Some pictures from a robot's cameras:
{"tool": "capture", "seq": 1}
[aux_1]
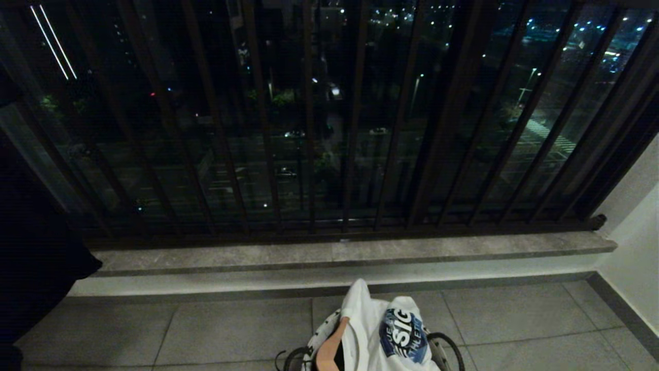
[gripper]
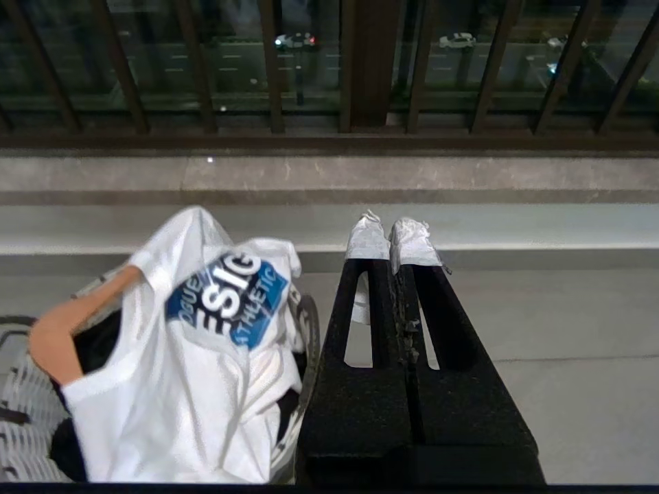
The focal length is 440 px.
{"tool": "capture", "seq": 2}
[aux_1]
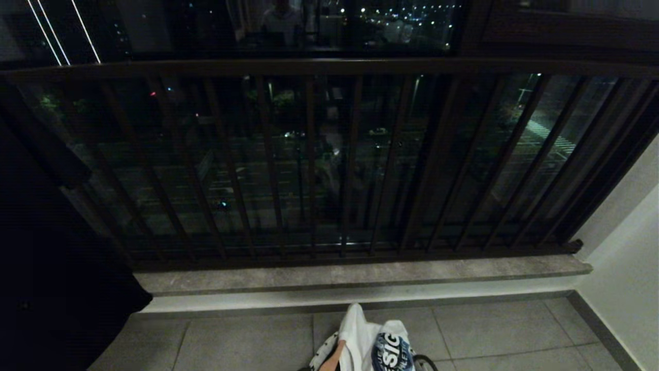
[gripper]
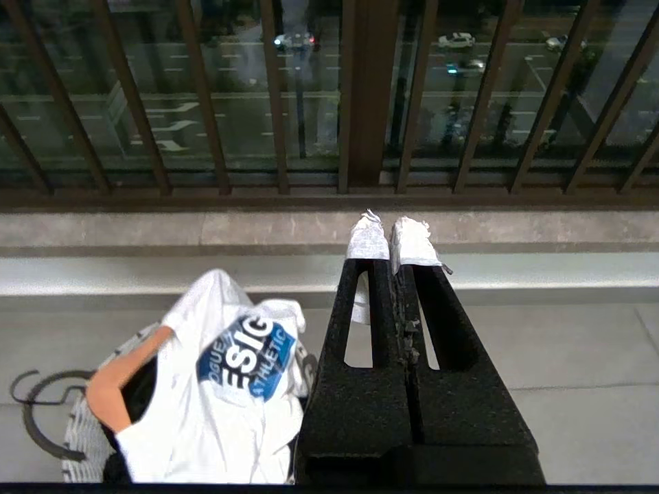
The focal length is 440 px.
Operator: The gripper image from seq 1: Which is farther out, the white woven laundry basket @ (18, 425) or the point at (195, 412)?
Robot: The white woven laundry basket @ (18, 425)
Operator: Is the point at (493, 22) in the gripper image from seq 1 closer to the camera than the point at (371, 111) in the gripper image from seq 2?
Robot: Yes
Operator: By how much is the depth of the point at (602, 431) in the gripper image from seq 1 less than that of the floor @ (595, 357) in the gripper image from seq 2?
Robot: 25.6 cm
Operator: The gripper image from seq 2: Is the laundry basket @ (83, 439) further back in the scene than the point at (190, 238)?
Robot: No
